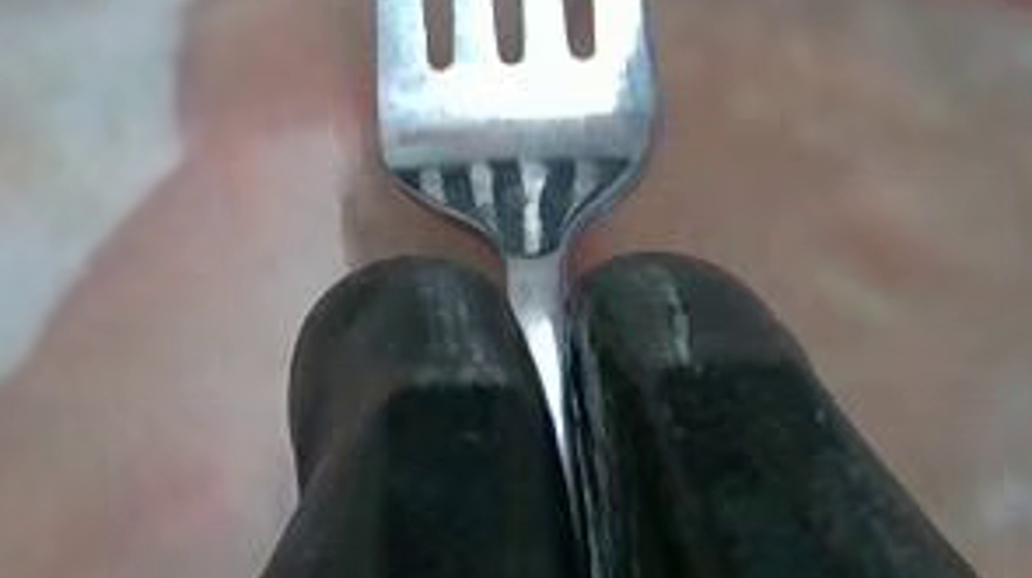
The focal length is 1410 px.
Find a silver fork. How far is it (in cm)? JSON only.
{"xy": [522, 148], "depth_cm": 12.7}
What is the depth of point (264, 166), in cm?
14.0
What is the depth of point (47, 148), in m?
0.142
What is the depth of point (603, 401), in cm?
8.1
